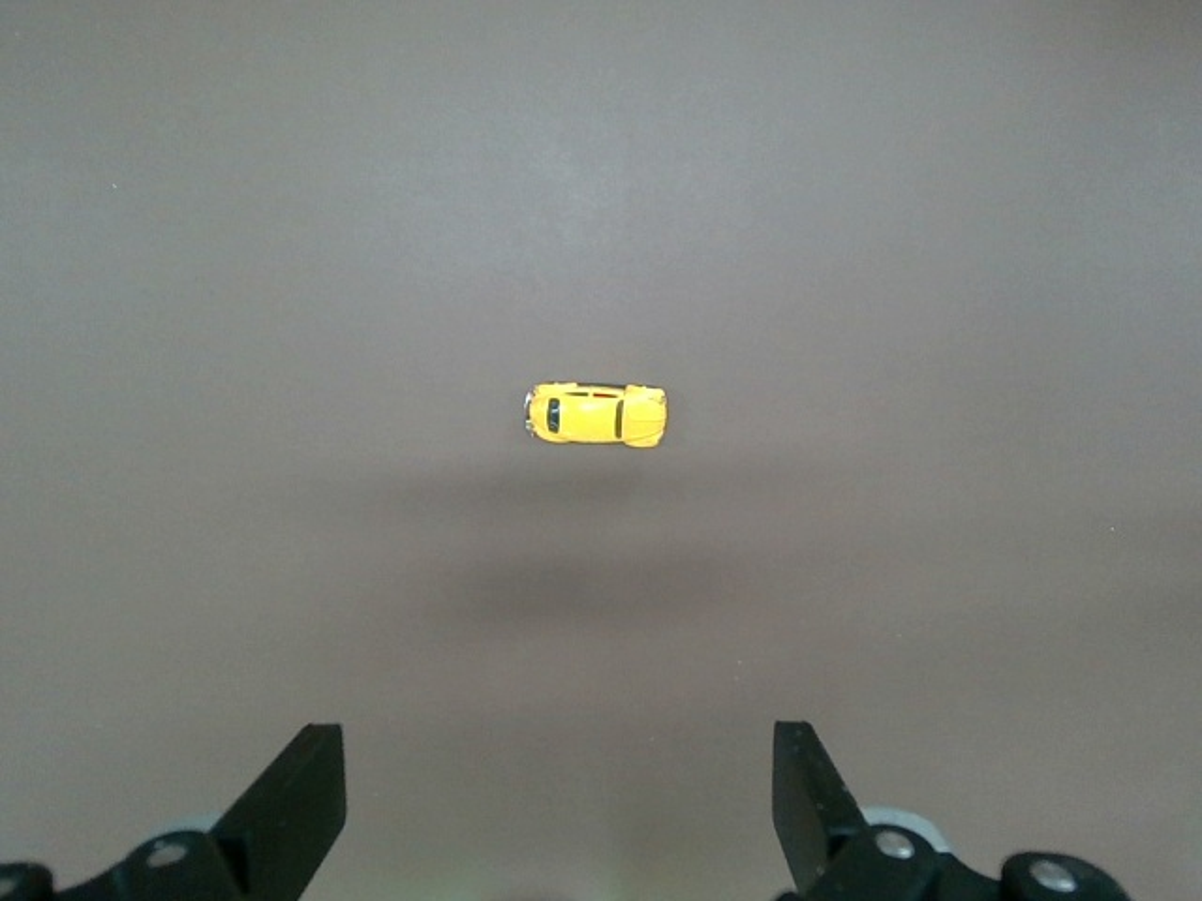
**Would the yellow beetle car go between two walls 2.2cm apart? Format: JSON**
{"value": false}

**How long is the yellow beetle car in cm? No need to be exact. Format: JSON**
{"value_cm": 11}

